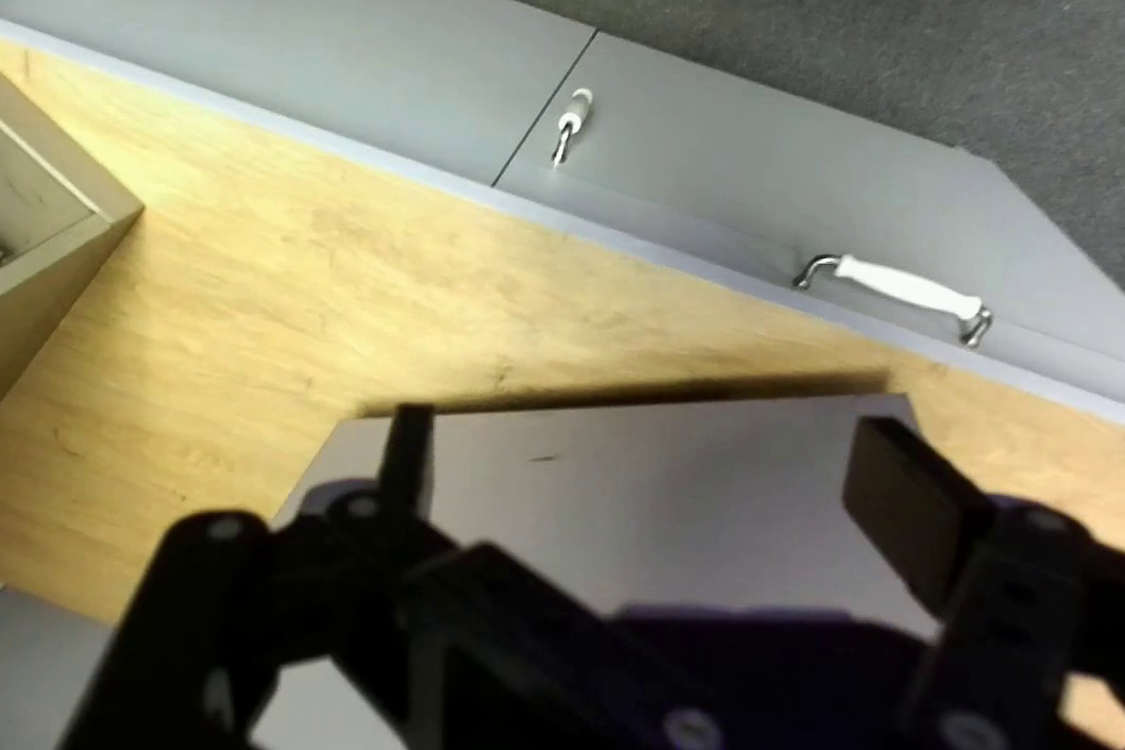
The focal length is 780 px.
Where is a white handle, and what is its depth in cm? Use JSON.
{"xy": [888, 280], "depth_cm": 60.0}
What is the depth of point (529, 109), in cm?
78.9
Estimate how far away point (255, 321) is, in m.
0.648
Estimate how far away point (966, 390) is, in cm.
53.5
